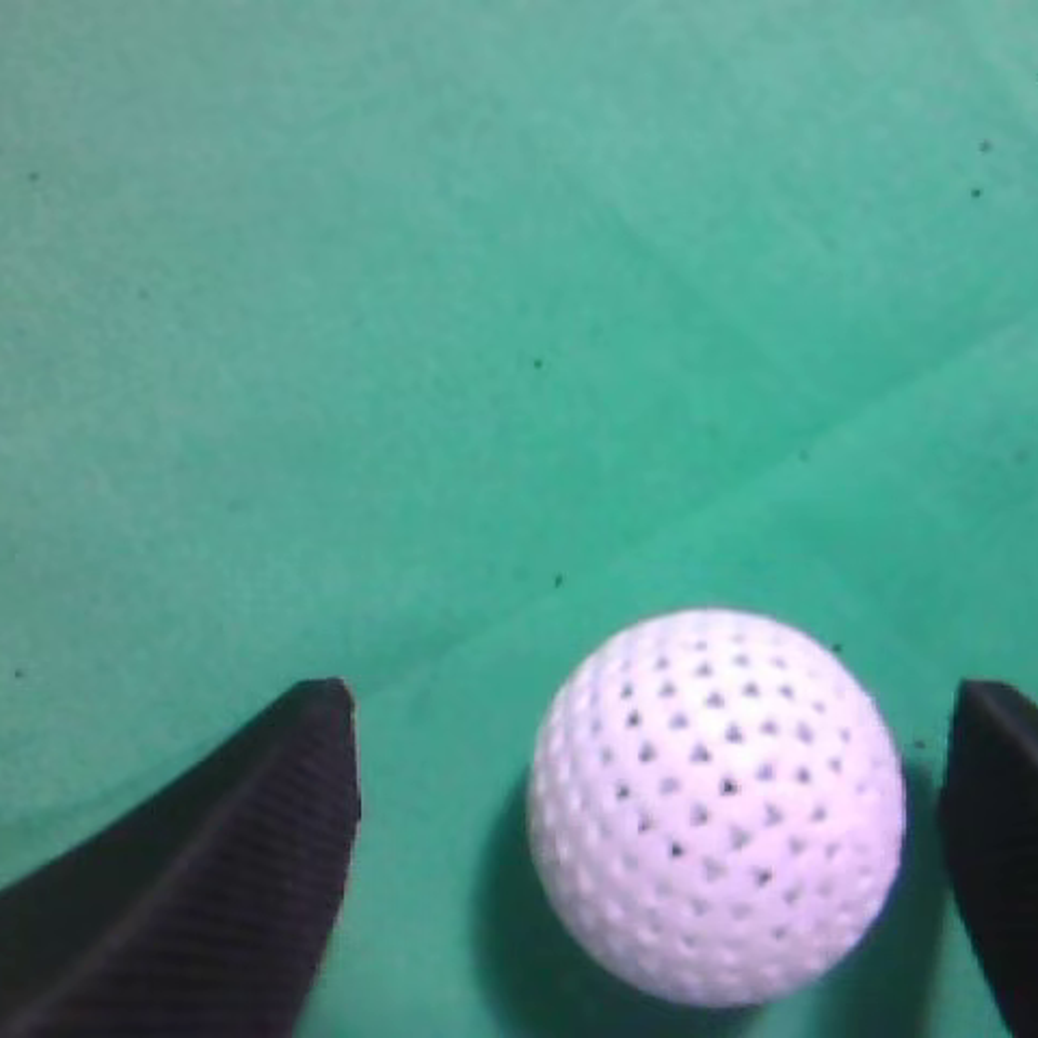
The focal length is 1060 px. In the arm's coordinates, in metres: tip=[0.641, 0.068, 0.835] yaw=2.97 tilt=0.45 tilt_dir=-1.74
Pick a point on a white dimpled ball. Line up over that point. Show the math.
White dimpled ball: pixel (716, 812)
Where the gripper would land: (658, 762)
Error right in the image: about 0.005 m
Error up in the image: about 0.000 m
Image right, in the arm's axes = (cos(yaw), sin(yaw)) = (cos(2.97), sin(2.97)) = (-0.985, 0.171)
Image up, in the arm's axes = (-sin(yaw), cos(yaw)) = (-0.171, -0.985)
Move = error right * image right + error up * image up = 0.005 * (-0.985, 0.171) + 0.000 * (-0.171, -0.985) = (-0.005, 0.001) m
New position = tip + move = (0.641, 0.068) + (-0.005, 0.001) = (0.636, 0.069) m
Distance to move = sqrt((-0.005)^2 + 0.001^2) = 0.005 m
Lined up before the move (within 0.02 m)? 0.005 < 0.02, so yes
